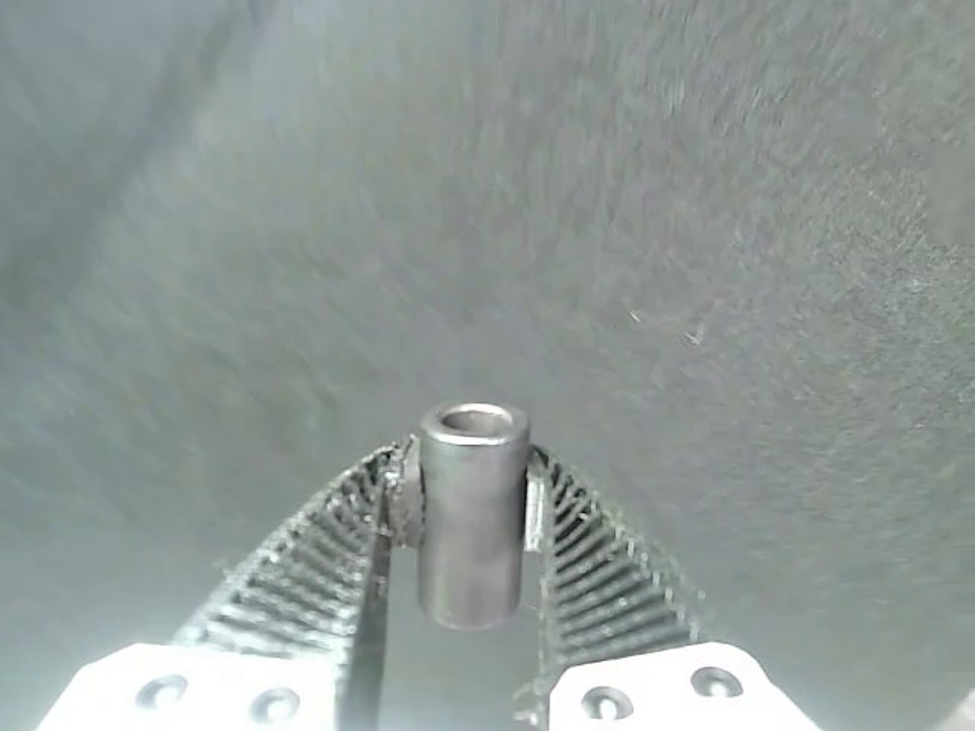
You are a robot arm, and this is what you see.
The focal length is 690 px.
At full length, the upright grey sleeve measures close to 4.2 centimeters.
Width-wise, the upright grey sleeve comes in at 1.9 centimeters.
The upright grey sleeve lies at roughly 12.2 centimeters from the camera.
